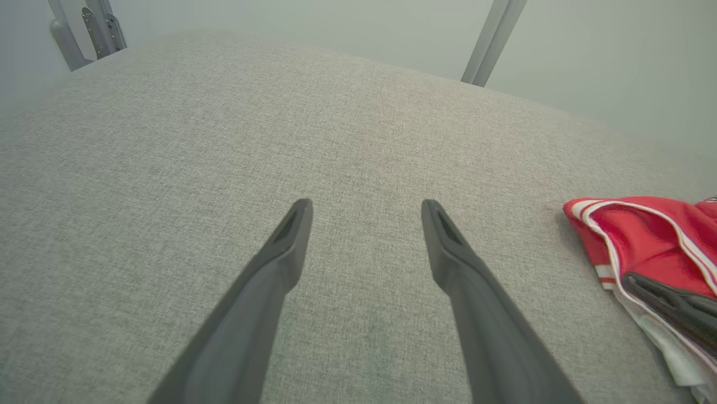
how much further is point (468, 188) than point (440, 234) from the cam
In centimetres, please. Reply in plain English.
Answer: The range offset of point (468, 188) beyond point (440, 234) is 12.5 centimetres.
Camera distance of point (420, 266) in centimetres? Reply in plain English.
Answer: The distance between the lens and point (420, 266) is 16.6 centimetres.
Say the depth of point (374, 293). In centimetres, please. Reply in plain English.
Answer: The depth of point (374, 293) is 15.2 centimetres.
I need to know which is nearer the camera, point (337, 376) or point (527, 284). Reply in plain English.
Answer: Of point (337, 376) and point (527, 284), the lower depth value goes to point (337, 376).
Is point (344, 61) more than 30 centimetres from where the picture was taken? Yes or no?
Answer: yes
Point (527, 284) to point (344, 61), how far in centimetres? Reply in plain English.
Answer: In the real scene, point (527, 284) and point (344, 61) are separated by 32.0 centimetres, point to point.
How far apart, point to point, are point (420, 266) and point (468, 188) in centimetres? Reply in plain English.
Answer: As the crow flies, point (420, 266) to point (468, 188) is 8.6 centimetres.
